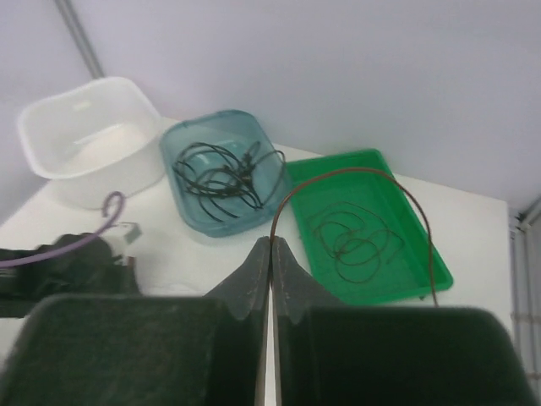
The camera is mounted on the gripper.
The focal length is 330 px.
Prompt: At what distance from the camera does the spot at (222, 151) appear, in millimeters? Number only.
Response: 866

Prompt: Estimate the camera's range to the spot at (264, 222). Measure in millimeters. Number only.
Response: 691

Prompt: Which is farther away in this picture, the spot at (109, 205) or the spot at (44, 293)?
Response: spot at (109, 205)

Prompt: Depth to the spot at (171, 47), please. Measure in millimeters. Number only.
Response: 814

